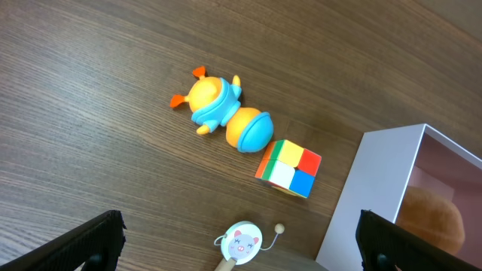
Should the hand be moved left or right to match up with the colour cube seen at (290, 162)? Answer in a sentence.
The side of the gripper that the colour cube seen at (290, 162) is on is the right.
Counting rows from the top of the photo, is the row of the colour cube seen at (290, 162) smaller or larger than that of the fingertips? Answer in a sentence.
The row number is smaller for the colour cube seen at (290, 162).
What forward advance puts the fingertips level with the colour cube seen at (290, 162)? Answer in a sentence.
Depth-wise, along the approach, the colour cube seen at (290, 162) lies in front of the fingers by 0.155 m.
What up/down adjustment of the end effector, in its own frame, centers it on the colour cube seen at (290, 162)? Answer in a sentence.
In the end effector's frame, the vertical correction needed to align with the colour cube seen at (290, 162) is 0.071 m down.
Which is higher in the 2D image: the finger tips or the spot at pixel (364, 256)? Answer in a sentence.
In the 2D image, the finger tips appear higher than the spot at pixel (364, 256).
